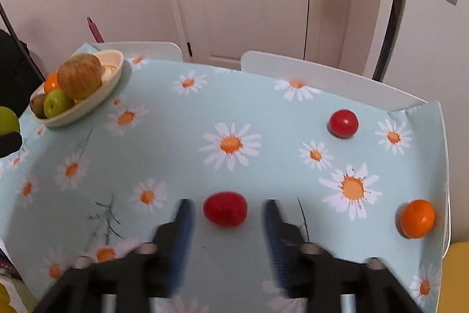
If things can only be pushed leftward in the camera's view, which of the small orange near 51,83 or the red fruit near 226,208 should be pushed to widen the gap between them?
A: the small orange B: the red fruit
A
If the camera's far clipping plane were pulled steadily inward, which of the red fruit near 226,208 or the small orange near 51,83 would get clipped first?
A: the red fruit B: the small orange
B
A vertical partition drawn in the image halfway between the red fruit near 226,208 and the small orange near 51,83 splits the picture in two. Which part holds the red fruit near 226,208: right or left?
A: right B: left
A
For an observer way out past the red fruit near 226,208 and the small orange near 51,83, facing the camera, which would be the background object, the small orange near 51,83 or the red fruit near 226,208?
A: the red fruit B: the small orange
A
